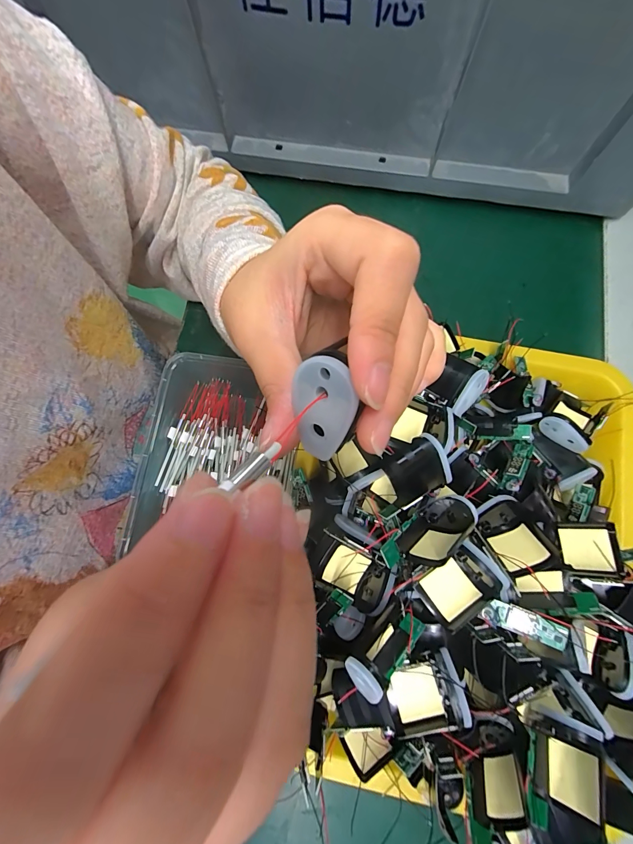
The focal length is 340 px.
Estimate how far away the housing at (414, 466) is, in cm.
21.7
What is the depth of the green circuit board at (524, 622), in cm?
19.2
